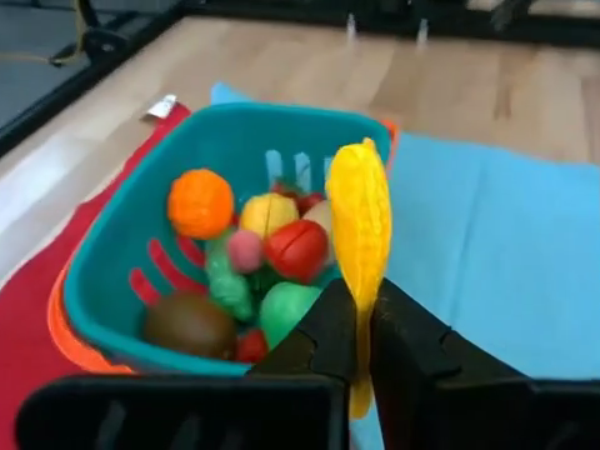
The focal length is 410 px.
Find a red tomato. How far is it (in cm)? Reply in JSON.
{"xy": [295, 250], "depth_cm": 27.4}
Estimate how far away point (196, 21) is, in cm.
69.4
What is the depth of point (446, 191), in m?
0.382
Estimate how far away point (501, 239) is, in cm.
34.0
